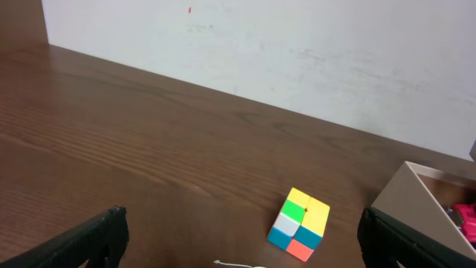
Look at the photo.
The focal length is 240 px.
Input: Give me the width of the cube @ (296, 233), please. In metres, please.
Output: ~0.049 m
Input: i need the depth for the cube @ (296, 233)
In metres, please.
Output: ~0.260 m
